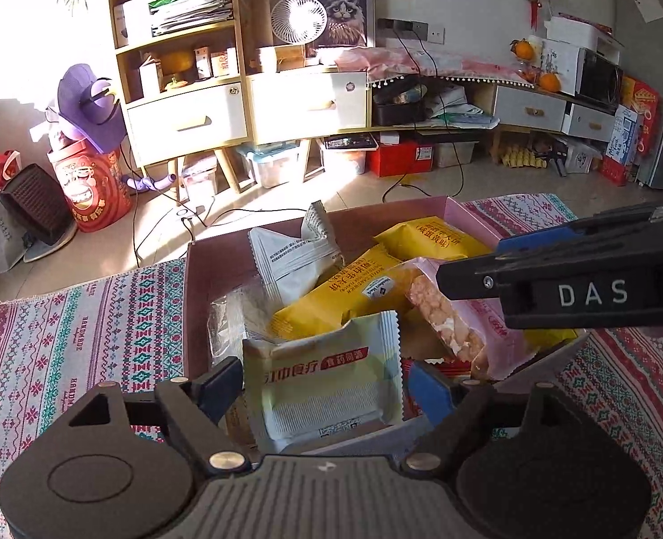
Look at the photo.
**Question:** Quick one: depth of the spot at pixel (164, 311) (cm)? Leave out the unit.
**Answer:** 26

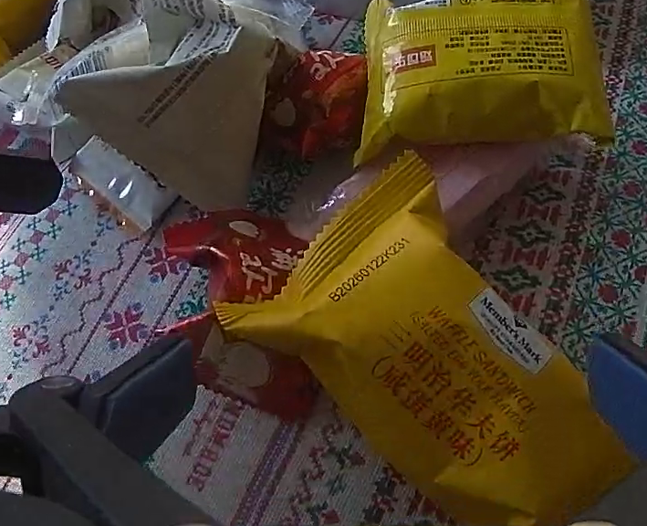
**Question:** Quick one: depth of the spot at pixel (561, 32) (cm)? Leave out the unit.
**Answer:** 19

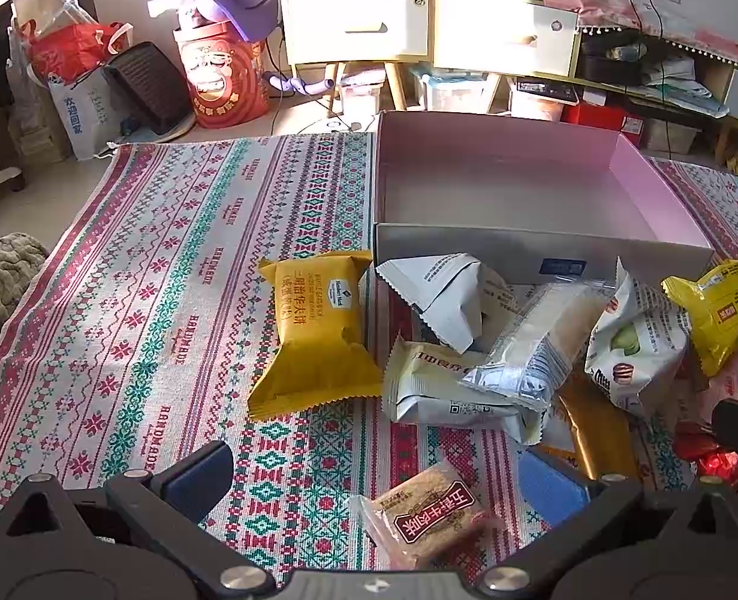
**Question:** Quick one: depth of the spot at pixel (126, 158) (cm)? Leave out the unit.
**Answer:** 45

